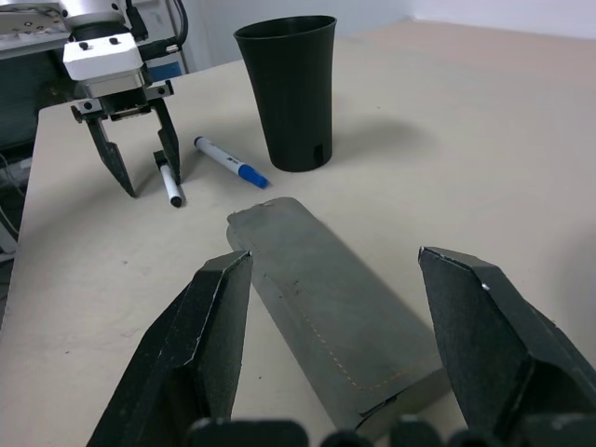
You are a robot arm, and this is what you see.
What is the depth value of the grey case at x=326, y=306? Maybe 169mm.
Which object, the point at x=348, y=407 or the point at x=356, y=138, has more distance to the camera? the point at x=356, y=138
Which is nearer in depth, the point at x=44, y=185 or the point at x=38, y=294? The nearer one is the point at x=38, y=294.
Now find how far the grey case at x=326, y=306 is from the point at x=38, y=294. About 202mm.
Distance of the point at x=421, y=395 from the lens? I'd say 142mm.
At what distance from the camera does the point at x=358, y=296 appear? Roughly 173mm.
